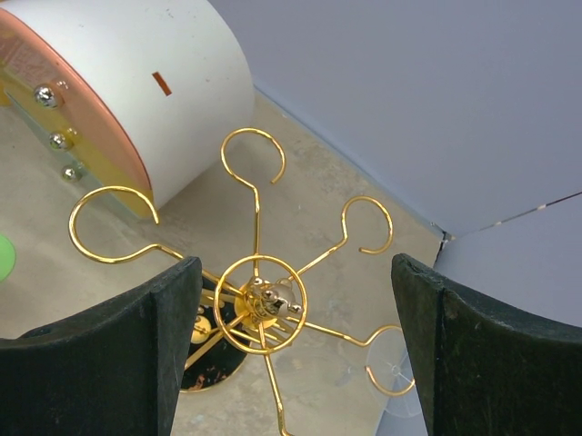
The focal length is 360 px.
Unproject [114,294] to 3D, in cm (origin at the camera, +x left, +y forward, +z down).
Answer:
(24.3, 47.1, 9.6)

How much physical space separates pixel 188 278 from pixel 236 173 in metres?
0.48

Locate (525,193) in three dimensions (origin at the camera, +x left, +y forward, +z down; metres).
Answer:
(-0.387, 0.600, -0.051)

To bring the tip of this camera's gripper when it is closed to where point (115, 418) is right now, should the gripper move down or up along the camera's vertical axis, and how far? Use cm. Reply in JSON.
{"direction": "down", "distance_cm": 2.9}

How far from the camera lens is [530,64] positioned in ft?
1.48

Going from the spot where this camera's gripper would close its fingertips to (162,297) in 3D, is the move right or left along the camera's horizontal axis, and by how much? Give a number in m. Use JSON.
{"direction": "left", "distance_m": 0.039}

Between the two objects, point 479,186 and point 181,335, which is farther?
point 479,186

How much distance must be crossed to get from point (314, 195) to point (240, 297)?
41.8cm

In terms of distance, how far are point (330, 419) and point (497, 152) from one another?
19.33 inches

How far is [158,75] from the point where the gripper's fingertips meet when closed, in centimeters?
26.4

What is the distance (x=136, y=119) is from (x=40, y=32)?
0.10 m

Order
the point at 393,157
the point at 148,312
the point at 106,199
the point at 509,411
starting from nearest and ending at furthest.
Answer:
the point at 509,411 → the point at 148,312 → the point at 106,199 → the point at 393,157

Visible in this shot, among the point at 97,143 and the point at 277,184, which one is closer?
the point at 97,143

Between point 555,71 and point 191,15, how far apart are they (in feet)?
1.45

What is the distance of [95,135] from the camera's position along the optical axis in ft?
1.08

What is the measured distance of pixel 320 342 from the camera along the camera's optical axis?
56.1 cm

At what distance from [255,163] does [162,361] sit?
21.14 inches

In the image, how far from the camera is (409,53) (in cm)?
51.3

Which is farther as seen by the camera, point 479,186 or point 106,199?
point 479,186

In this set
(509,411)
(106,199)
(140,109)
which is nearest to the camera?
(509,411)

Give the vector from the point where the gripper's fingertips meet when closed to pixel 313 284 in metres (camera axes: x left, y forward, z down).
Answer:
(-0.028, 0.440, 0.086)

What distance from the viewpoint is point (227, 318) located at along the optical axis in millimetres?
499

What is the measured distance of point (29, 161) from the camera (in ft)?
1.58

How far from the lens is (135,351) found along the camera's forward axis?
89 millimetres

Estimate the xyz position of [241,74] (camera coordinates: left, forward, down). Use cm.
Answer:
(6.2, 39.3, -16.4)

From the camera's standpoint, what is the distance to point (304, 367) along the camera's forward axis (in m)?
0.54

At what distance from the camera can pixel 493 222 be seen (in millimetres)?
683
